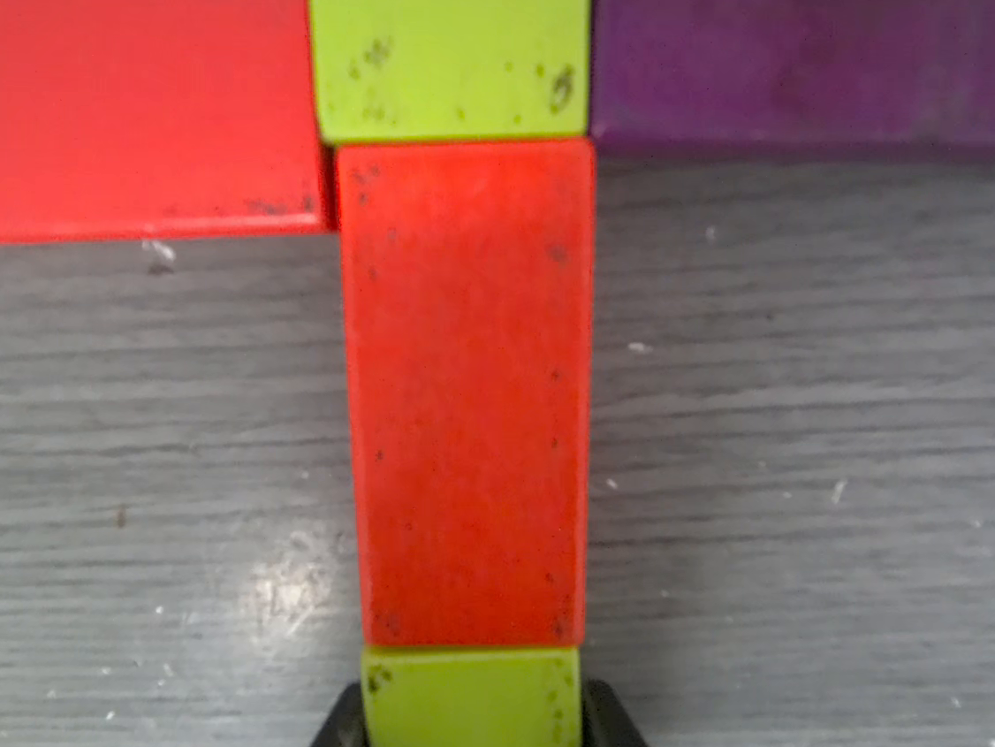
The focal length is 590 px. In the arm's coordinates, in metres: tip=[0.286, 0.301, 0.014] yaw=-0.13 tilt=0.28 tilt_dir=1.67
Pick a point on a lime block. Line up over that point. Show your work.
Lime block: pixel (469, 718)
Spot straight below the gripper: (488, 711)
Error right in the image ~ -0.001 m
Error up in the image ~ 0.014 m
Image right, in the arm's axes = (cos(yaw), sin(yaw)) = (cos(-0.13), sin(-0.13)) = (0.992, -0.130)
Image up, in the arm's axes = (-sin(yaw), cos(yaw)) = (0.130, 0.992)
Move = error right * image right + error up * image up = -0.001 * (0.992, -0.130) + 0.014 * (0.130, 0.992) = (0.001, 0.014) m
Goal = tip + move = (0.286, 0.301) + (0.001, 0.014) = (0.287, 0.315) m
Distance to move = sqrt(0.001**2 + 0.014**2) = 0.014 m
Lined up already (within 0.02 m)? 0.014 < 0.02, so yes
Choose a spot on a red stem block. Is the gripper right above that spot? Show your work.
Red stem block: pixel (465, 390)
Spot straight below the gripper: (488, 711)
Error right in the image ~ -0.001 m
Error up in the image ~ 0.053 m
Image right, in the arm's axes = (cos(yaw), sin(yaw)) = (cos(-0.13), sin(-0.13)) = (0.992, -0.130)
Image up, in the arm's axes = (-sin(yaw), cos(yaw)) = (0.130, 0.992)
Move = error right * image right + error up * image up = -0.001 * (0.992, -0.130) + 0.053 * (0.130, 0.992) = (0.006, 0.053) m
Goal = tip + move = (0.286, 0.301) + (0.006, 0.053) = (0.292, 0.354) m
Distance to move = sqrt(0.006**2 + 0.053**2) = 0.053 m
Lined up (within 0.02 m)? 0.053 >= 0.02, so no
